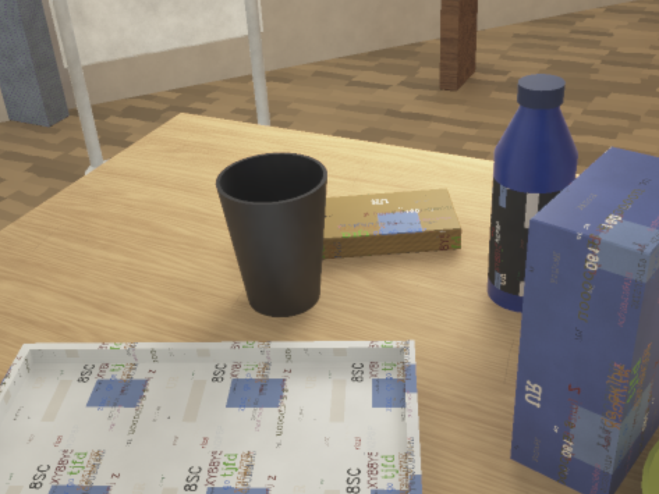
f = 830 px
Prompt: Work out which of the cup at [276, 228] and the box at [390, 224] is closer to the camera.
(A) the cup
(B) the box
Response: (A) the cup

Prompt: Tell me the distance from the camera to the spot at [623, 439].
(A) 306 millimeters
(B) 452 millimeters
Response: (B) 452 millimeters

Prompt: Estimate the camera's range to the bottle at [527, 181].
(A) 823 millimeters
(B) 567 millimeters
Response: (B) 567 millimeters

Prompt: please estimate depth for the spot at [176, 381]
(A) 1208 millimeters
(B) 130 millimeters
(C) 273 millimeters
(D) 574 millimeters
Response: (D) 574 millimeters

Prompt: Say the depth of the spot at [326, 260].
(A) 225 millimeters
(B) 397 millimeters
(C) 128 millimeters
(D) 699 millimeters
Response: (D) 699 millimeters

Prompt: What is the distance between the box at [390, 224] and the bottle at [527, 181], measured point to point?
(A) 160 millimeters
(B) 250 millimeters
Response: (A) 160 millimeters

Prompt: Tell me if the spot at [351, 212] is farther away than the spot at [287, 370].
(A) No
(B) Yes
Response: (B) Yes

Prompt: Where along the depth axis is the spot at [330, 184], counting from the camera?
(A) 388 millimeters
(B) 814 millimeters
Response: (B) 814 millimeters

